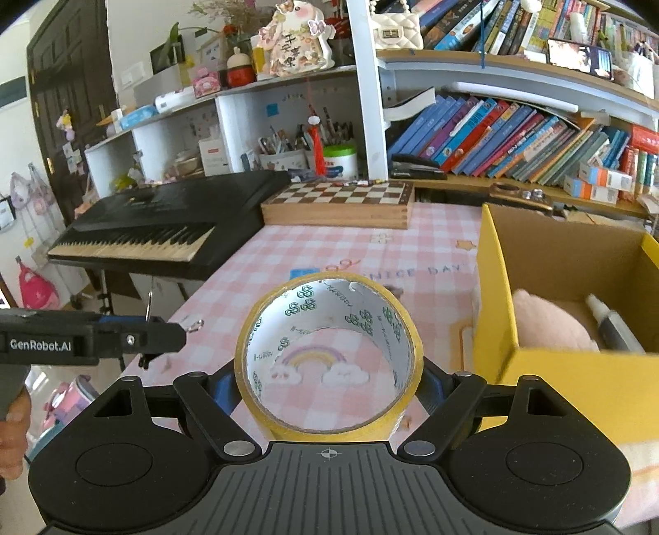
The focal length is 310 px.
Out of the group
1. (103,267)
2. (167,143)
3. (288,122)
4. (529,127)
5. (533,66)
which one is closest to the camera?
(533,66)

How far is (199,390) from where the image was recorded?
0.079m

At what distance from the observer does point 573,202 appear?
51.1cm

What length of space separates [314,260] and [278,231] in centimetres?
14.4

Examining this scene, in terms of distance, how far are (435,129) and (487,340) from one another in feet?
1.843

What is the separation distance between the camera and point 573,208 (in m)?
0.528

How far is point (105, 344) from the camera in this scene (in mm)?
121

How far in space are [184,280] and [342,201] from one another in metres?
0.327

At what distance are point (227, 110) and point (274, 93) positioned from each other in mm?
215

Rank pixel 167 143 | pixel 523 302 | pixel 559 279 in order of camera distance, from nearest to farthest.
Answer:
pixel 523 302 < pixel 559 279 < pixel 167 143

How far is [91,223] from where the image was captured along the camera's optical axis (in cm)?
81.1

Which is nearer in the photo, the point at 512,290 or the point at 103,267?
the point at 512,290

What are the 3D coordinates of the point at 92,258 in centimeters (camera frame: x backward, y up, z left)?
(-63.6, 7.1, 63.3)

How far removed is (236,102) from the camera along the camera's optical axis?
2.424 ft

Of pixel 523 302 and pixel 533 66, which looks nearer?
pixel 523 302

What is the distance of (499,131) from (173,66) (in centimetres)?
106.3

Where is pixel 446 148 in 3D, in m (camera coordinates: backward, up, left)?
(-0.615, 0.310, -0.261)

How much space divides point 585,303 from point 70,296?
9.190 feet

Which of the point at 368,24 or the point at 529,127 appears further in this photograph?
the point at 529,127

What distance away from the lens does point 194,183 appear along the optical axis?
30.40 inches

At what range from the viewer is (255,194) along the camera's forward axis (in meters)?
0.634

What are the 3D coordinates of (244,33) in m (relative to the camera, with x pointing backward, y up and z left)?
(-0.613, 0.696, 0.238)

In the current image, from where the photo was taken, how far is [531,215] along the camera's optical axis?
0.276 m
